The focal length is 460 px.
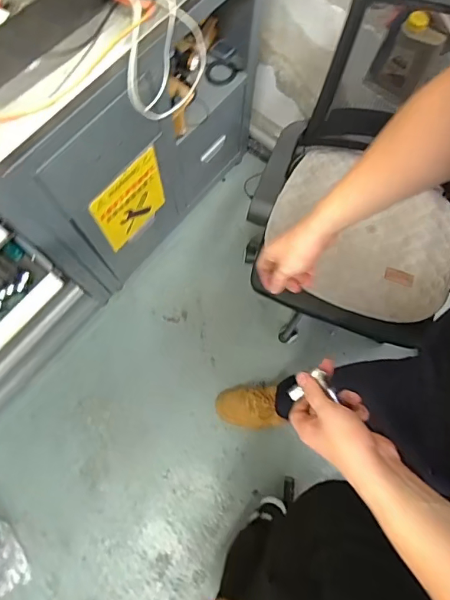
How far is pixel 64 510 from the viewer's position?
1.456m

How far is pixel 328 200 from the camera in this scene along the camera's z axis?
55.7cm

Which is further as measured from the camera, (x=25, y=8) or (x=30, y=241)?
(x=30, y=241)

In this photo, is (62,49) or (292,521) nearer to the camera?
(62,49)

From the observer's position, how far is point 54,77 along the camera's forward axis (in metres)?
0.676

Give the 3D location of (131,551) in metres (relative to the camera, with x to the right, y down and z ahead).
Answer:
(-0.259, 0.676, 1.400)

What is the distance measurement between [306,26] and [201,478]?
1.315 meters

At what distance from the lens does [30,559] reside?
4.596 feet

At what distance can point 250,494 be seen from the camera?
1425 millimetres

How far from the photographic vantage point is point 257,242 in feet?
4.966

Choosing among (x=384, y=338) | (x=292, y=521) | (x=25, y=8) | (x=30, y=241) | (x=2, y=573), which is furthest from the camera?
(x=2, y=573)

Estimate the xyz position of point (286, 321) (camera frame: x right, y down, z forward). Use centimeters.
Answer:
(21.0, 5.8, 159.2)

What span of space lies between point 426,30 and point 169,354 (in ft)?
3.820

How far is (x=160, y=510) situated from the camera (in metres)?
1.423

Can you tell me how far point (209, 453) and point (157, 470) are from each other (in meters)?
0.159

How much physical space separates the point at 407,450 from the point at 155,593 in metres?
1.027

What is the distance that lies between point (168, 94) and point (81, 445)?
3.407 ft

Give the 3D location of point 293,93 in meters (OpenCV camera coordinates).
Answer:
(0.217, -0.662, 1.375)

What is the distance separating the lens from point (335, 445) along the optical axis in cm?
51.0

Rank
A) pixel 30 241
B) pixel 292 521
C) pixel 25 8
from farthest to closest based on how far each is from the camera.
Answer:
pixel 292 521 → pixel 30 241 → pixel 25 8

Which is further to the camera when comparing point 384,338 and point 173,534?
point 173,534

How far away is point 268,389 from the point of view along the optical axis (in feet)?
4.712

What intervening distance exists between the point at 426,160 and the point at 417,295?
0.714 m
